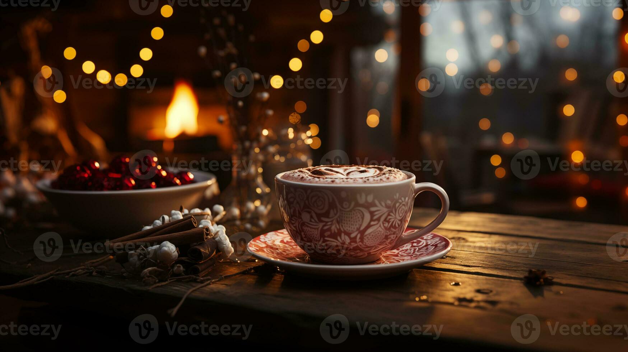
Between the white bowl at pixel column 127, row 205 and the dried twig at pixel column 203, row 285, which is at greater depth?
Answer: I think the white bowl.
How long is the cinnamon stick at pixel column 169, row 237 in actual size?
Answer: It measures roughly 0.073 m.
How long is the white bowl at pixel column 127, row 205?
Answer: 0.144 m or so.
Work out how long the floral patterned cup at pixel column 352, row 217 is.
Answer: I make the floral patterned cup at pixel column 352, row 217 about 0.119 m.
